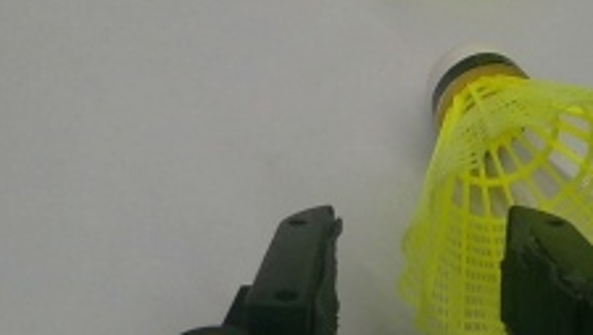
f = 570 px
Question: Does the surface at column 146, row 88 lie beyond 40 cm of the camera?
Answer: no

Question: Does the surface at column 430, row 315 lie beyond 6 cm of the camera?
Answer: yes

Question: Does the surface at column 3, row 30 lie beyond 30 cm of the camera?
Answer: no

